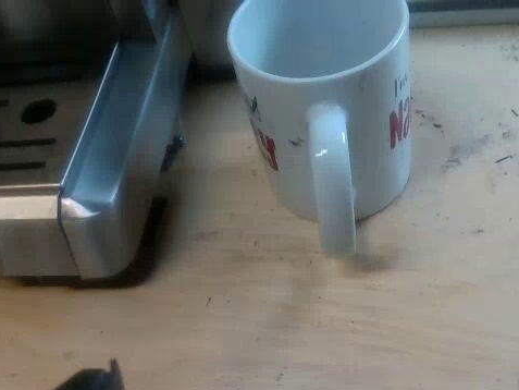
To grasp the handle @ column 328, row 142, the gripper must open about 15 mm.
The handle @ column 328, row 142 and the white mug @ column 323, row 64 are 97 mm apart.
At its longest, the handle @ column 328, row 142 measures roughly 67 mm.
